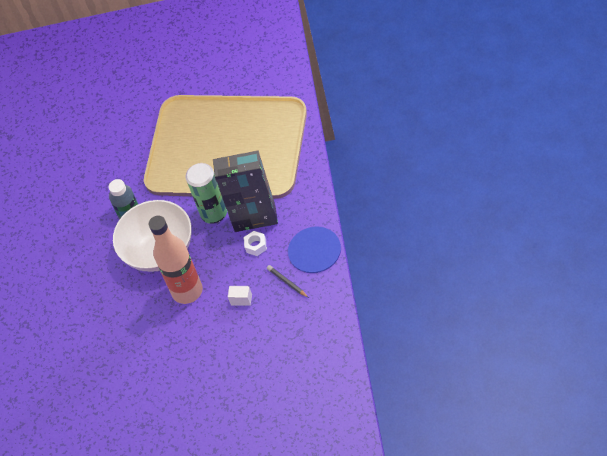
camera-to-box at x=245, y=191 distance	253cm.
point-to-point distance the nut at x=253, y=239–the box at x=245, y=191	12cm.
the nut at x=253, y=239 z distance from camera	261cm.
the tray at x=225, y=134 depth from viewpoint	276cm.
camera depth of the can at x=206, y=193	256cm.
